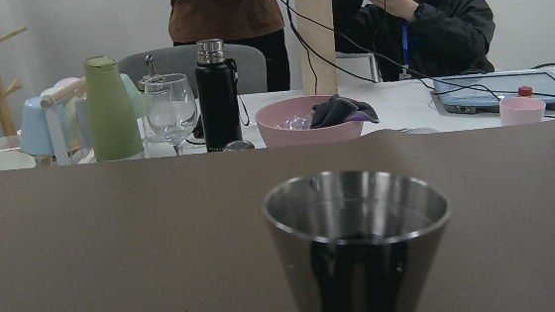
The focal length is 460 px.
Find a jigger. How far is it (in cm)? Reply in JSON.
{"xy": [355, 233], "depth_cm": 14.1}
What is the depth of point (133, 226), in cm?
47.4
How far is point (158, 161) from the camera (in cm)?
63.0
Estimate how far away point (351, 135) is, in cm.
74.9
